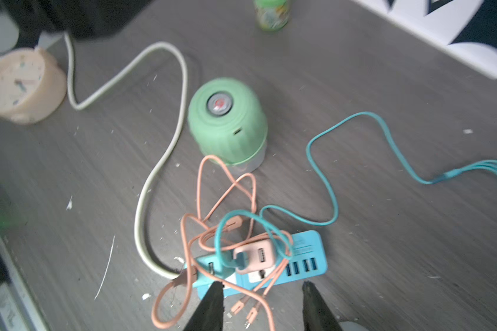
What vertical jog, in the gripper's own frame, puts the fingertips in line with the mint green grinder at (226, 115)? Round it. up: 2 in
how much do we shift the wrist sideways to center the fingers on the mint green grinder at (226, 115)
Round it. left: 2 in
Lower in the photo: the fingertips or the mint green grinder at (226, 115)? the fingertips
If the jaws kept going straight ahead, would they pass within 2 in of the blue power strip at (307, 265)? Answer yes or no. no
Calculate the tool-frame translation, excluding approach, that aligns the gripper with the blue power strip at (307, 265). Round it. right: 2 in and down: 4 in
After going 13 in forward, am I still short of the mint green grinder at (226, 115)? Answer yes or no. no
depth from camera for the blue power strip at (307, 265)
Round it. approx. 9 in
